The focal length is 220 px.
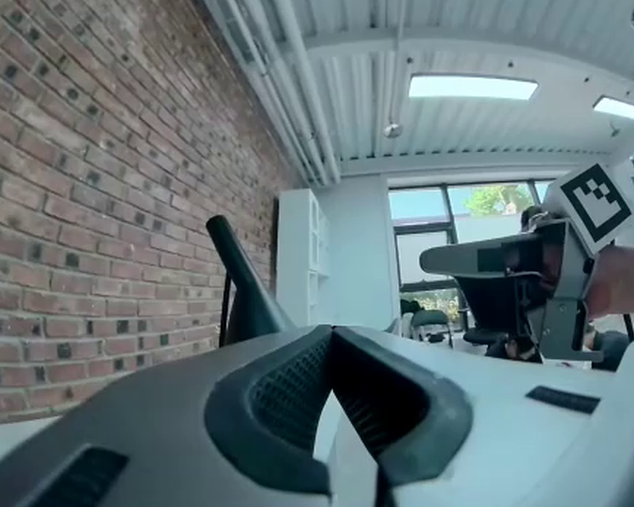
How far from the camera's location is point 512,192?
2814 millimetres

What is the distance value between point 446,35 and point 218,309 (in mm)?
2337

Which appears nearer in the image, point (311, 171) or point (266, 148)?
point (266, 148)

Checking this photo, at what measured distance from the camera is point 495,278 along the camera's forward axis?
0.168 metres

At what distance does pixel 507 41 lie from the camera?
0.860 metres

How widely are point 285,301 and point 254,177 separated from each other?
93.3 cm

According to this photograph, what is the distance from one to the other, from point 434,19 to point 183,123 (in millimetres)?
1898

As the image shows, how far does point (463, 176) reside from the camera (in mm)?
2844

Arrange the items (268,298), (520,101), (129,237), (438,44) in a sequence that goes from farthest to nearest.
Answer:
(520,101) > (438,44) > (129,237) > (268,298)

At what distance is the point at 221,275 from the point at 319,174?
2.040 m

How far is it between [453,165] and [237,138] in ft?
9.805

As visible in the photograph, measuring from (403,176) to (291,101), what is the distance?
210.5 centimetres

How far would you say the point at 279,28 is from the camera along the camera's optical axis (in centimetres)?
116.0

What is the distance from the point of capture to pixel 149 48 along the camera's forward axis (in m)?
0.503

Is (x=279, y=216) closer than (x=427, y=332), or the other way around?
(x=279, y=216)

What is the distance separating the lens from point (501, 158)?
256.9 cm

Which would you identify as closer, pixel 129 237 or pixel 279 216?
pixel 129 237

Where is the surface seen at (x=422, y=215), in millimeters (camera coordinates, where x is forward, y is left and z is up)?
(3068, -1589, 538)

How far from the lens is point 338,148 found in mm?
2806

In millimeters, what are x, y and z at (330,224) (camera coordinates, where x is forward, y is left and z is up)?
(3013, -190, 399)

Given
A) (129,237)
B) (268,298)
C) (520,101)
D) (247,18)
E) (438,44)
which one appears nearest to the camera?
(268,298)

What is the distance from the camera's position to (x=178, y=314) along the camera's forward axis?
822 millimetres

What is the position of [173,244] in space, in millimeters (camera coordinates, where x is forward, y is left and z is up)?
(797, 566, 19)
